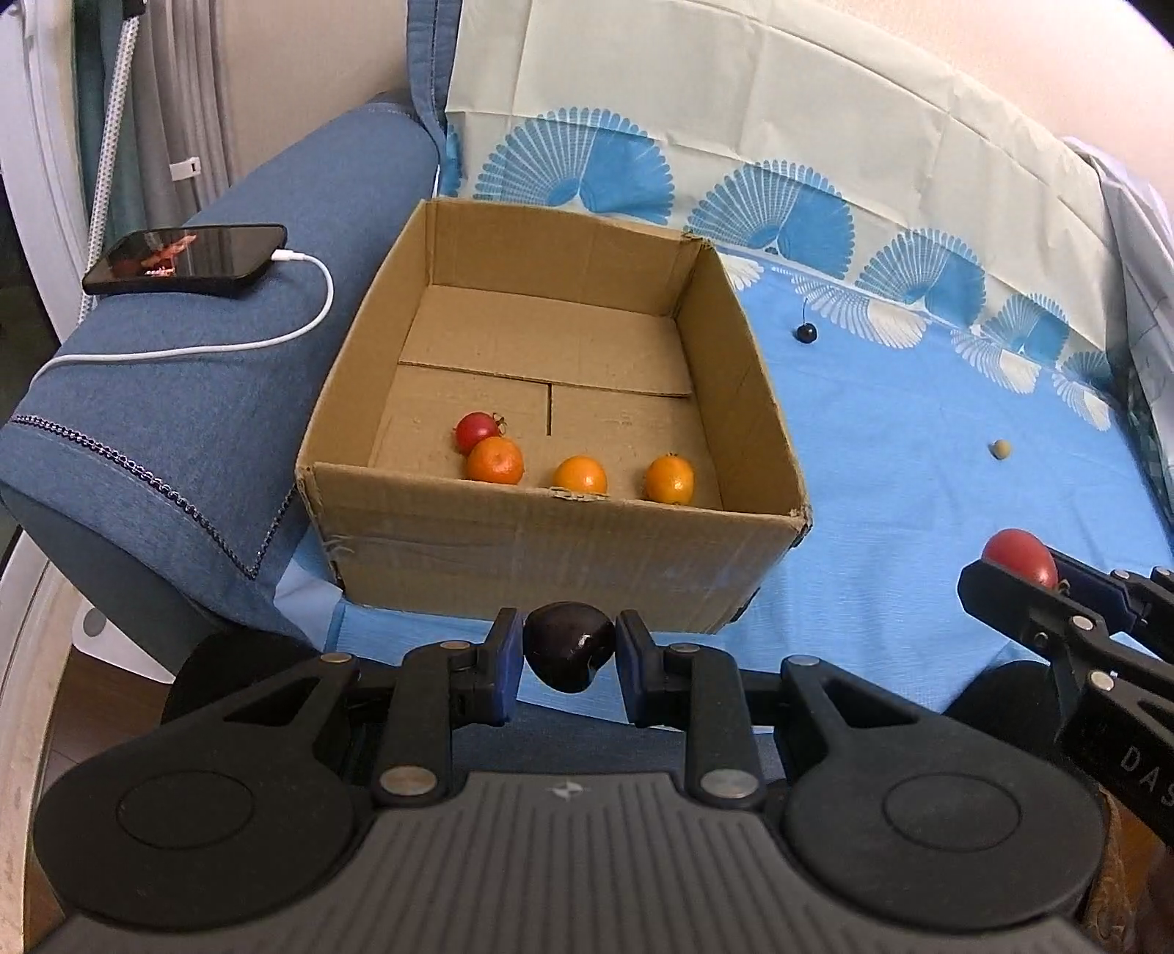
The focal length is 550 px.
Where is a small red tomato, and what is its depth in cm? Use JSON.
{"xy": [475, 428], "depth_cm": 38.3}
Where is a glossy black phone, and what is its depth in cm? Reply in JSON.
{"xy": [188, 258], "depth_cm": 28.1}
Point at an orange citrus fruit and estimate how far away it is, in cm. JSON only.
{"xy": [496, 461], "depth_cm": 36.1}
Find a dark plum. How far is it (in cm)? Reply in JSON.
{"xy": [569, 650], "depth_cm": 13.6}
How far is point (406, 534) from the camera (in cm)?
28.3
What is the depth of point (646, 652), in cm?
11.2
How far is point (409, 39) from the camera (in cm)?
50.6
